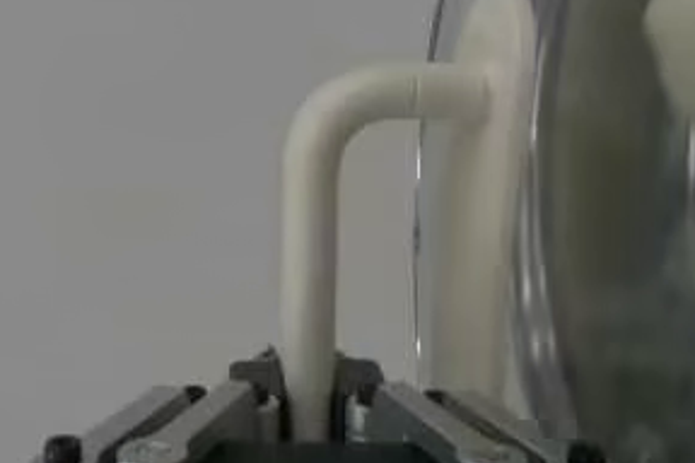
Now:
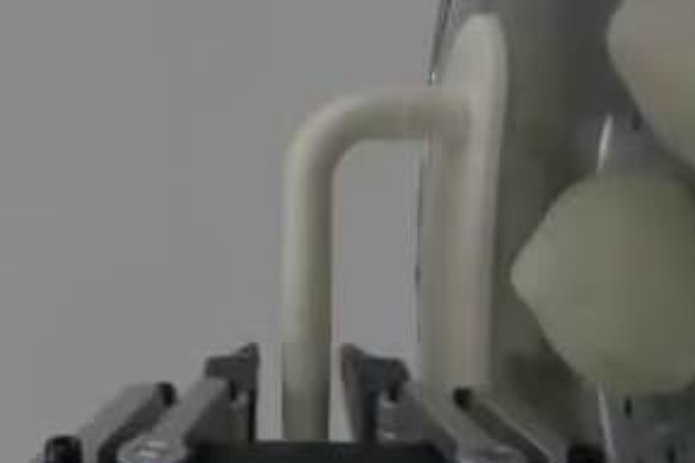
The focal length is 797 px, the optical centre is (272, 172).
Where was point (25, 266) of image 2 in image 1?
[44, 60]
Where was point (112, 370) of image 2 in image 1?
[124, 182]
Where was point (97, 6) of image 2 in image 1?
out of view
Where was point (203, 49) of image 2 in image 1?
out of view
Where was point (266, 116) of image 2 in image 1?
out of view
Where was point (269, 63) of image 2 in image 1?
out of view
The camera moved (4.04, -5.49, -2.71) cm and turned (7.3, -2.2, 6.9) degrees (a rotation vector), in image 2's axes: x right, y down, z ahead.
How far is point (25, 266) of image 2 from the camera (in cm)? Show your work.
Match in image 1: (44, 60)
Lens distortion: small
Without the rotation = (44, 60) rotated by (-7.3, 2.2, -6.9) degrees = (73, 188)
Parallax in y = 188 - 266 = -78 px
Pixels from centre = 188 - 172 = 16 px
Depth = (focal length * move down - pixels from centre * move ahead) / parallax = (797 * (-5.49) - 16 * (-2.71)) / (-78) = (-4375.53 - (-43.36)) / (-78) = -4332.17 / (-78) = 55.5 cm
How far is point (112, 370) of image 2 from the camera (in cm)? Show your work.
Match in image 1: (124, 182)
Lens distortion: small
Without the rotation = (124, 182) rotated by (-7.3, 2.2, -6.9) degrees = (162, 300)
Parallax in y = 300 - 370 = -70 px
Pixels from centre = 300 - 172 = 128 px
Depth = (focal length * move down - pixels from centre * move ahead) / parallax = (797 * (-5.49) - 128 * (-2.71)) / (-70) = (-4375.53 - (-346.88)) / (-70) = -4028.65 / (-70) = 57.6 cm
